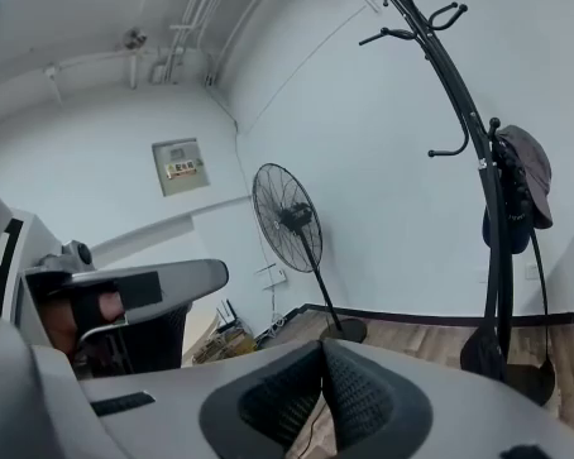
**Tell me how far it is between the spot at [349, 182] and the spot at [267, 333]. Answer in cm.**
177.2

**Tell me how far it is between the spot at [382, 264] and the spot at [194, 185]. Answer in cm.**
190.7

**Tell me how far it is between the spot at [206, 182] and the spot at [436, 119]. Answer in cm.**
203.2

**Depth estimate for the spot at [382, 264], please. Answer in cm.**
128.6

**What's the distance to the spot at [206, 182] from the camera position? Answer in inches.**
78.5

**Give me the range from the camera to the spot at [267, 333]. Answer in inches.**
78.5

